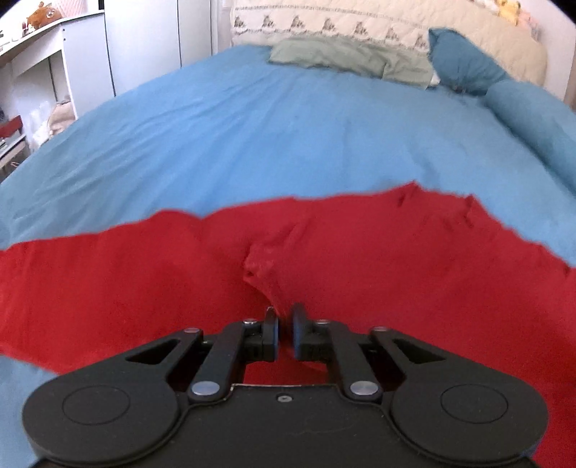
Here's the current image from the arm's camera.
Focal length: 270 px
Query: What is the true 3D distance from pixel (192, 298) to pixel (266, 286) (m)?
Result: Around 0.050 m, point to point.
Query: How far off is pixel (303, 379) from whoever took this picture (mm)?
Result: Maybe 135 mm.
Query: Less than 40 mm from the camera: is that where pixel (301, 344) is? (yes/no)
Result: no
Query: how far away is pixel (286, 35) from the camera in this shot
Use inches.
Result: Estimated at 38.2 in.
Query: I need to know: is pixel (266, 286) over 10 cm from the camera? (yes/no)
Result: yes
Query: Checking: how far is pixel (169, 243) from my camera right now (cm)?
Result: Around 19.6 cm.
